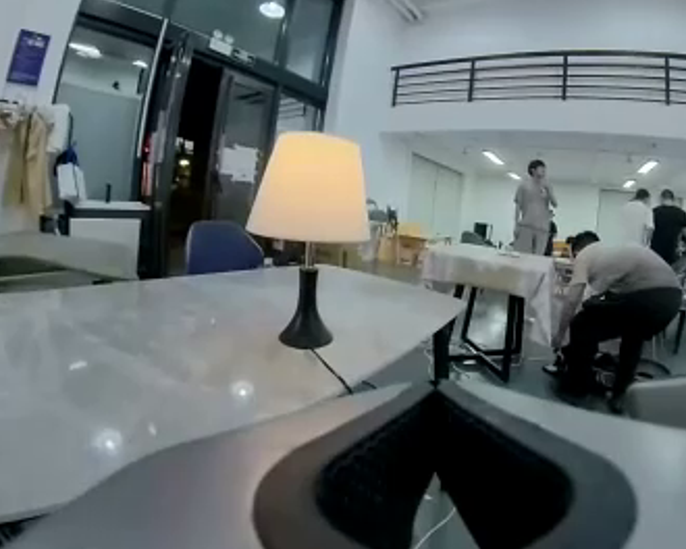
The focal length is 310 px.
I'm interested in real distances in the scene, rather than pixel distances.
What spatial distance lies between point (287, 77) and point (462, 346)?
4033 mm

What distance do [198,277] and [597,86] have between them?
4.935 meters

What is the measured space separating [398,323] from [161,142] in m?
3.104

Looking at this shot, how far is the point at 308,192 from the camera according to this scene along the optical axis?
0.470 meters

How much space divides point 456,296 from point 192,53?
343.7 centimetres

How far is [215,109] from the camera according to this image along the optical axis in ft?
11.625

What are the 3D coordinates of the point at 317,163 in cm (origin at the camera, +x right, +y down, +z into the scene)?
(-4.4, -16.8, 47.0)

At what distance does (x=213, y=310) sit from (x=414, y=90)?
5266 mm

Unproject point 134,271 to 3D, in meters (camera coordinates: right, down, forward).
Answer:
(-1.851, 0.015, 2.692)

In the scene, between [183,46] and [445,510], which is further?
[183,46]

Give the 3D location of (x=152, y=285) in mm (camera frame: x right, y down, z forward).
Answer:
(-499, 39, 811)

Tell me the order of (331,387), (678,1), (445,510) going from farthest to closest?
(678,1)
(445,510)
(331,387)

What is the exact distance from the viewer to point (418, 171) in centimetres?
550.5

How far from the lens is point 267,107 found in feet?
12.962

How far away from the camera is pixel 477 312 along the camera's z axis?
2931mm

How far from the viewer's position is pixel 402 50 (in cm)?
472.6

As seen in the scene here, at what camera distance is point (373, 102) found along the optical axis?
465.5 cm

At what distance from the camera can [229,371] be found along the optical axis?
47.8 cm

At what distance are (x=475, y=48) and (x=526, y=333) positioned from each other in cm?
442.1

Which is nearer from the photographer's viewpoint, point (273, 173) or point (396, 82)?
point (273, 173)

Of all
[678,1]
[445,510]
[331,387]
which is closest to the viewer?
[331,387]

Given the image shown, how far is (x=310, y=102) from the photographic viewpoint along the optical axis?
434.7 centimetres

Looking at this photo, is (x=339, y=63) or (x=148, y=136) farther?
(x=339, y=63)
